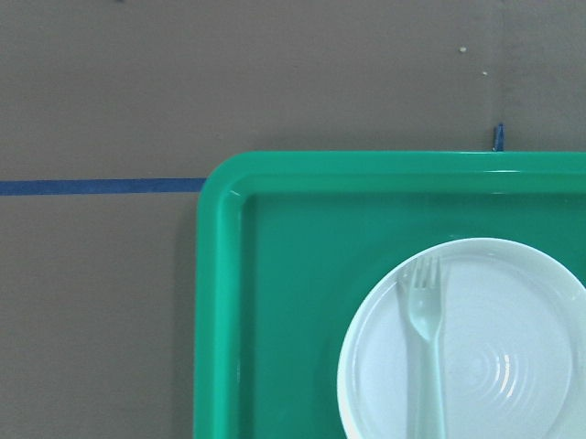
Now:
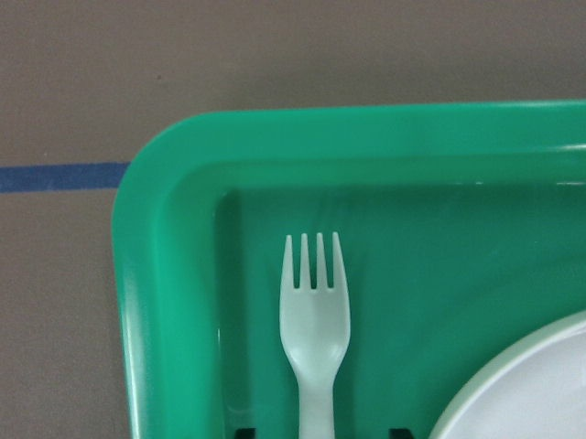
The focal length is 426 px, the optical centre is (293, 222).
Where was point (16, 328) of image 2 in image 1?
[119, 273]
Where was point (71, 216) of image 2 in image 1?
[161, 207]
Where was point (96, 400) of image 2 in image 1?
[164, 319]
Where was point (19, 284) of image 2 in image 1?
[125, 246]
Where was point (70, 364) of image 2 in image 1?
[151, 295]
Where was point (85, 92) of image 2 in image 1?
[175, 140]
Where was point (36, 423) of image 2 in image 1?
[123, 335]
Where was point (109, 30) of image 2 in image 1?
[191, 109]
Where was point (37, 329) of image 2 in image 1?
[133, 273]
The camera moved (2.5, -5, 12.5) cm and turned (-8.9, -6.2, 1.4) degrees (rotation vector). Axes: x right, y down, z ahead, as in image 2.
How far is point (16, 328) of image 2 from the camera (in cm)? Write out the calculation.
Match in image 1: (119, 273)
Lens distortion: small
Corrected for the turn = (119, 273) rotated by (8.9, 6.2, -1.4) degrees = (172, 209)
Disparity in x = 172 - 16 = 156 px
Pixels from centre = 172 - 293 = -121 px
Depth = (focal length · move right - pixels from centre · move ahead) / disparity = (426 · 2.5 - (-121) · 12.5) / 156 = (1065 - (-1512.5)) / 156 = 2577.5 / 156 = 16.5 cm
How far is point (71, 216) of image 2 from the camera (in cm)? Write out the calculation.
Match in image 1: (161, 207)
Lens distortion: small
Corrected for the turn = (161, 207) rotated by (8.9, 6.2, -1.4) degrees = (207, 144)
Disparity in x = 207 - 71 = 136 px
Pixels from centre = 207 - 293 = -86 px
Depth = (focal length · move right - pixels from centre · move ahead) / disparity = (426 · 2.5 - (-86) · 12.5) / 136 = (1065 - (-1075)) / 136 = 2140 / 136 = 15.7 cm
